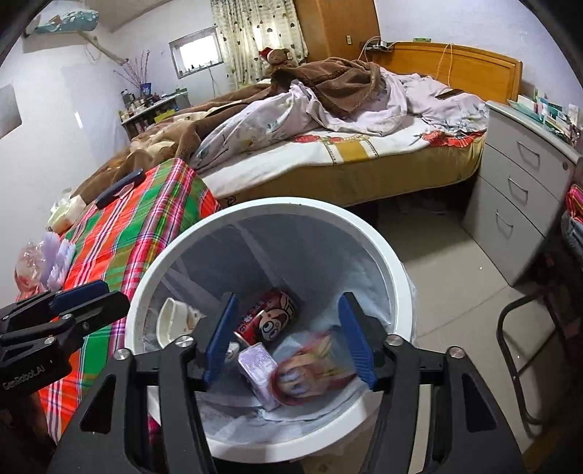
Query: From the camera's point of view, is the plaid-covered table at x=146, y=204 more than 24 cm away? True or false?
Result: true
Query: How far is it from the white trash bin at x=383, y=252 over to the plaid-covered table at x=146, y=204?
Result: 36.8 cm
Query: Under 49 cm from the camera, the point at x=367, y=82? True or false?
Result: false
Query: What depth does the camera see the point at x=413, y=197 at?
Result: 93.7 cm
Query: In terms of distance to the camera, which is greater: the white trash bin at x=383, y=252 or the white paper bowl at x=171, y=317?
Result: the white paper bowl
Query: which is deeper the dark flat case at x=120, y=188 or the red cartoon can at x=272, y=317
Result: the dark flat case
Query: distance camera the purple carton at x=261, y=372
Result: 19.9 cm
